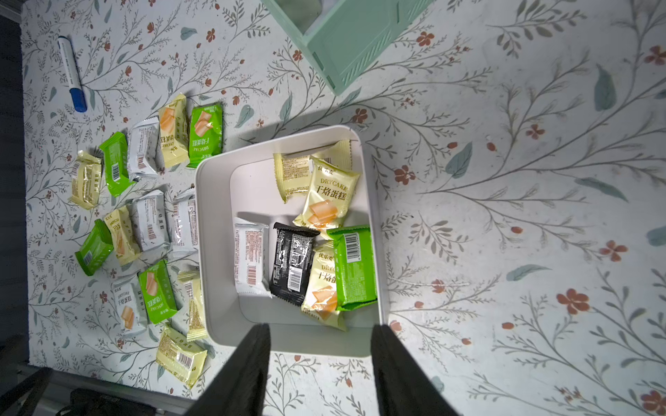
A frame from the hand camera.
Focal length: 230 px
Question: If the green packet located at (355, 266) and the white packet located at (250, 260) swapped places, which one would move leftward in the picture, the green packet located at (355, 266) or the white packet located at (250, 260)?
Options: the green packet | the white packet
Answer: the green packet

Question: If a box is put right beside the green packet located at (355, 266) on its left-hand side in the picture, is it horizontally closer to the white packet located at (250, 260) than the green packet located at (355, 266) is?
Options: yes | no
Answer: yes

